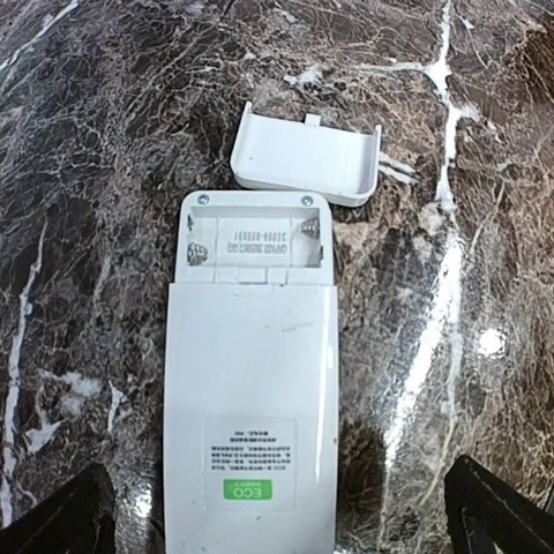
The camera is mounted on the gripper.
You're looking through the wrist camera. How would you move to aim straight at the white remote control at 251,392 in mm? Shift it 9mm to the left and 8mm up.
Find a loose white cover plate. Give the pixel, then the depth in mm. 305,156, 152mm
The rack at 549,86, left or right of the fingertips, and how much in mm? I don't see the rack anywhere in the frame.
